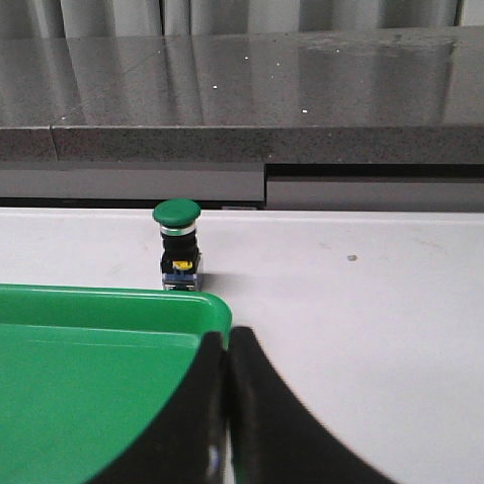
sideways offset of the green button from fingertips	42 mm left
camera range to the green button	391 mm
